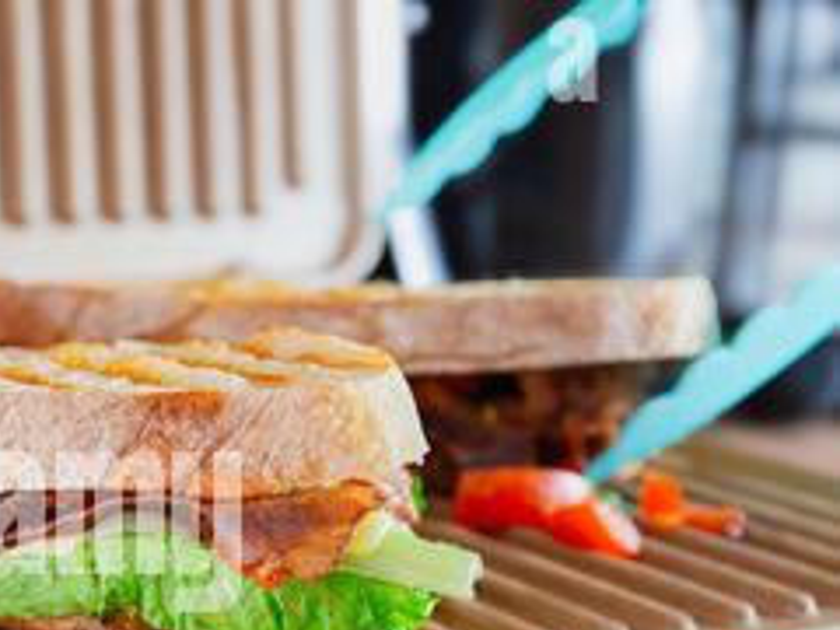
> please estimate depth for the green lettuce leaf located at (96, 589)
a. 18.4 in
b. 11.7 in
a
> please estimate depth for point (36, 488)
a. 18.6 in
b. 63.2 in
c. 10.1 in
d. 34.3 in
a
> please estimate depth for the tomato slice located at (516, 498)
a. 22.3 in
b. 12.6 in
a
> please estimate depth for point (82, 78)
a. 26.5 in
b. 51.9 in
a
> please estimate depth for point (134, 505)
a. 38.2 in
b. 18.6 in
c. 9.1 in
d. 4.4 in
b
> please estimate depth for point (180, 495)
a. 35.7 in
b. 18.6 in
b
